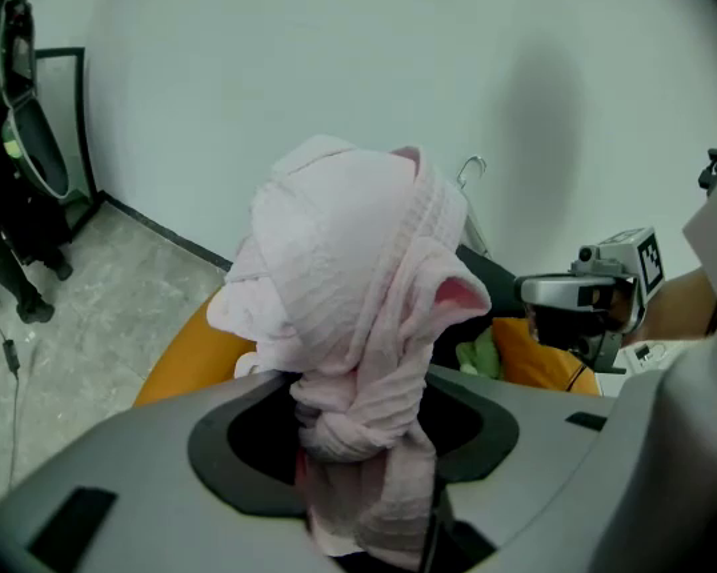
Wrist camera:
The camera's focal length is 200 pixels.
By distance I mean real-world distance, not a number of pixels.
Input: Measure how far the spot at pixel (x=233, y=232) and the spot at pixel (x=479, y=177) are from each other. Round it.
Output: ~91 centimetres
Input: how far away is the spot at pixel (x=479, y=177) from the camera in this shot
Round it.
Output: ~45 centimetres
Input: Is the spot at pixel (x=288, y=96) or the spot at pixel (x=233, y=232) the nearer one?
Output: the spot at pixel (x=288, y=96)
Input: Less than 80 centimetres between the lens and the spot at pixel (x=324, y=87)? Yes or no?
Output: yes
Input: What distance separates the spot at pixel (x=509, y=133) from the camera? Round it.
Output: ~36 centimetres
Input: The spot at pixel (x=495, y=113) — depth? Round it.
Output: ~34 centimetres
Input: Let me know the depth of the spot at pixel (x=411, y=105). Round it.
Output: ~36 centimetres
